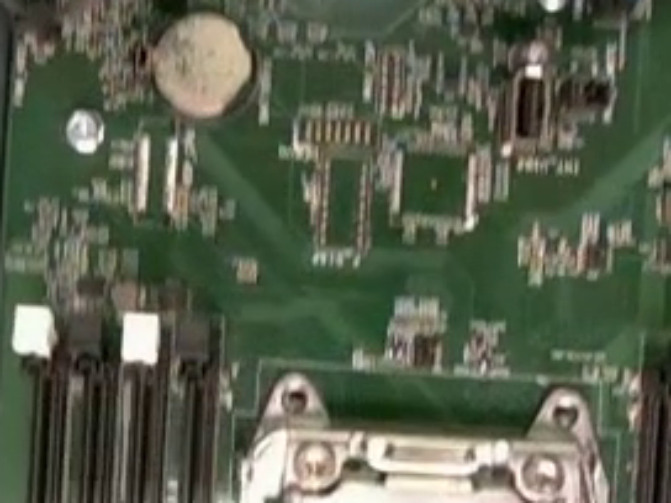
camera to the surface at (136, 205) distance pls
Answer in millimeters. Use a full sentence. -> In camera coordinates, the surface at (136, 205) has a depth of 202 mm.
Can you measure the surface at (60, 464) to the surface at (521, 260) in millimeters? Use a full sentence. -> Taking depth into account, the surface at (60, 464) and the surface at (521, 260) are 103 mm apart.
Camera distance of the surface at (82, 60) in millimeters? Tell me briefly. -> The scene depth at the surface at (82, 60) is 202 mm.
The surface at (625, 62): more than 400 mm from the lens or not? -> no
Find the distance between the surface at (60, 464) and the camera. Answer in millimeters. Use a full sentence. -> The surface at (60, 464) has a depth from the camera of 199 mm.
Is it more than 100 mm from the camera to the surface at (558, 75)? -> yes
the depth at the surface at (521, 260) in millimeters? Use a full sentence. -> Along the camera's viewing axis, the surface at (521, 260) is 202 mm out.
